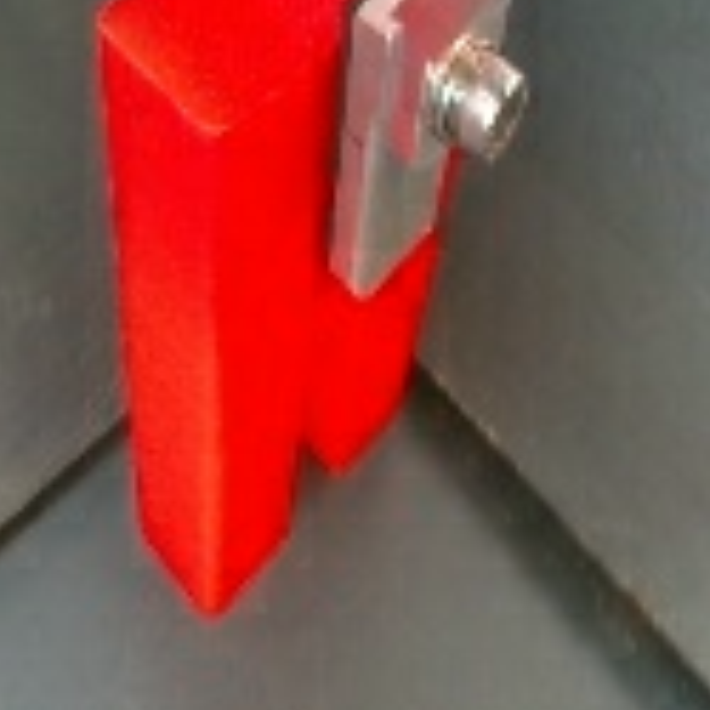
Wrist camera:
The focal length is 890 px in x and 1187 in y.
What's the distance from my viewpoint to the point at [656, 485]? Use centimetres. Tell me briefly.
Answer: Maybe 18.8 centimeters.
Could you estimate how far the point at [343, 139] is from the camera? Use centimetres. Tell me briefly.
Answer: Depth: 13.0 centimeters.
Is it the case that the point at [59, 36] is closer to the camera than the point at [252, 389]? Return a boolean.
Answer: False
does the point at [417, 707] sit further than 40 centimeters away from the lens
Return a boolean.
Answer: False
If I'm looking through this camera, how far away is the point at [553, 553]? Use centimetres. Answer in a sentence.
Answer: The point at [553, 553] sits about 20.3 centimeters away.
